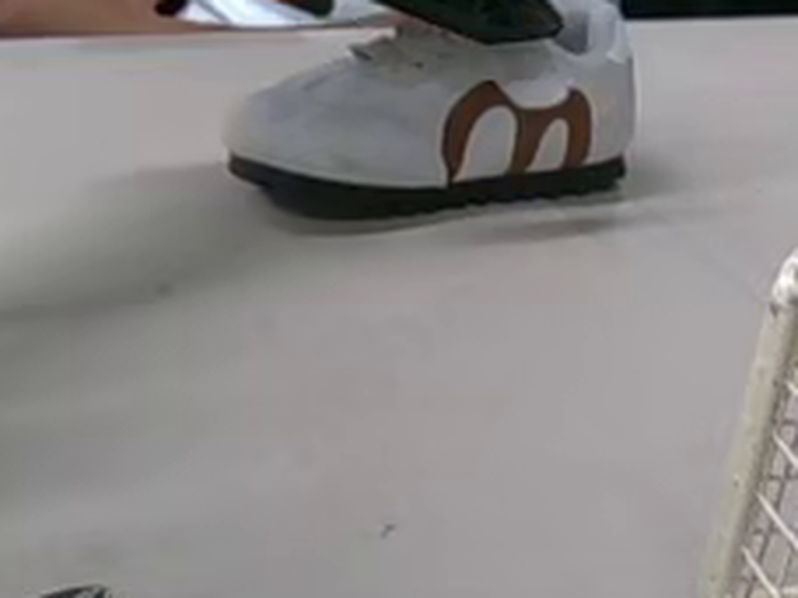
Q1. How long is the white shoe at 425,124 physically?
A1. ~6 inches.

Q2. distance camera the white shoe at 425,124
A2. ~18 inches.

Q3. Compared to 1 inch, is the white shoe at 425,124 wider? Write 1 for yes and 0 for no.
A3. 1

